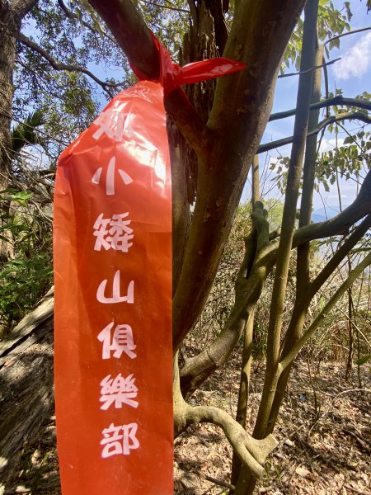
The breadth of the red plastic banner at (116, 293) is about 3.1in.
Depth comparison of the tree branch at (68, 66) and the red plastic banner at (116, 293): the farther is the tree branch.
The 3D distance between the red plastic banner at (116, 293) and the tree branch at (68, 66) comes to 70.8in.
